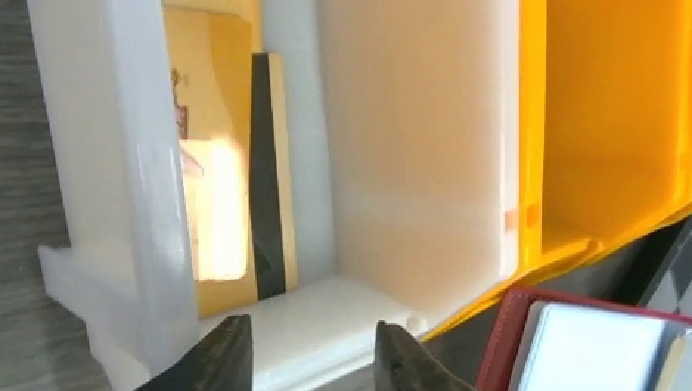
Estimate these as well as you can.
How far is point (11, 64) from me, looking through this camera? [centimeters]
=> 16.9 centimeters.
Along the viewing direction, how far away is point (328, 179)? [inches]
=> 9.6 inches.
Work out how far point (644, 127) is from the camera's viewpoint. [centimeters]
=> 27.7 centimeters.
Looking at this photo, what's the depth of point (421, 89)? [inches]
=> 8.1 inches.
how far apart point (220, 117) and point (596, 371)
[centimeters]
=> 19.4 centimeters.
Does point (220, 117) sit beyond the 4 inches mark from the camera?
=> Yep.
